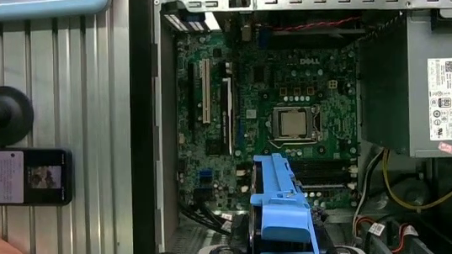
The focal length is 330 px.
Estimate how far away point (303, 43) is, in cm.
37.8
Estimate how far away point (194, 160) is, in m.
0.450
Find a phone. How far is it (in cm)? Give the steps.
Position in the image: (34, 177)
Edge pixels: (30, 149), (30, 204)
Size in the image = 204 - 149 = 55 px
Actual size ≈ 7.7 cm
Depth = focal length × actual size / size in the image = 330 × 7.7 / 55 = 46.2 cm
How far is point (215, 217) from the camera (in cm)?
39.4
